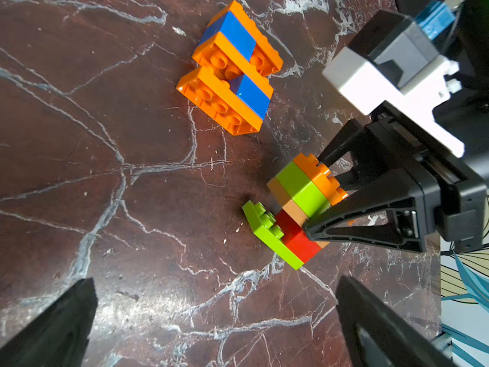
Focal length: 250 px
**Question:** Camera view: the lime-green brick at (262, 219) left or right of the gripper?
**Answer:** right

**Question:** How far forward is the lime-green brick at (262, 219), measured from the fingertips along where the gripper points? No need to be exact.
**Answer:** 4 inches

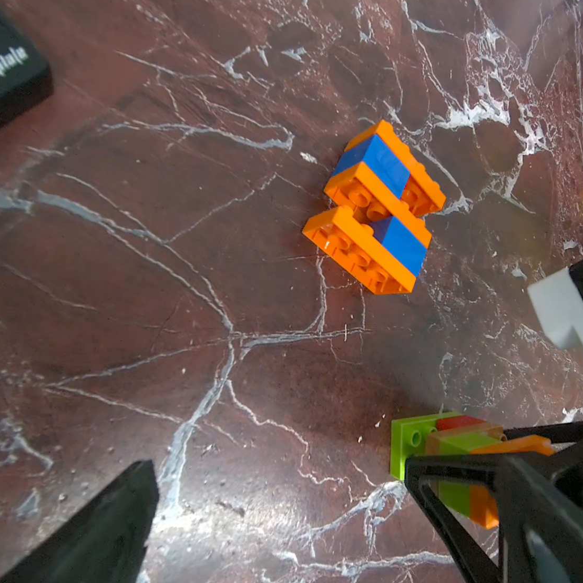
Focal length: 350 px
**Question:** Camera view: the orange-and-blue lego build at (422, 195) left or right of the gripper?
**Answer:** right

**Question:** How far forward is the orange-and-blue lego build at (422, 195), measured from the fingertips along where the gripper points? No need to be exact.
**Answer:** 6 inches

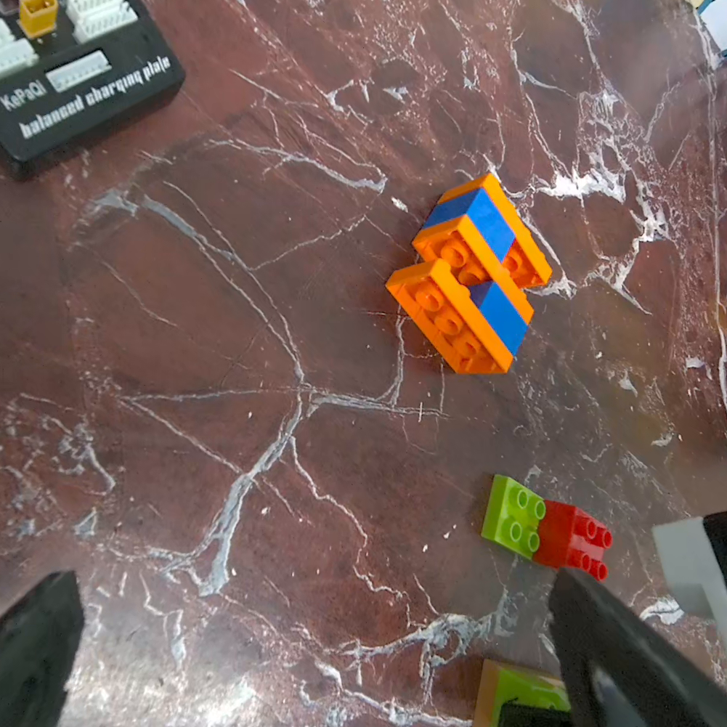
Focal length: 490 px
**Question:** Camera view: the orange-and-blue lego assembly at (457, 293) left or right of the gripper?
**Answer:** right

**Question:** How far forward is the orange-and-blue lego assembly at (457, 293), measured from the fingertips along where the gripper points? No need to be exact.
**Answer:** 5 inches

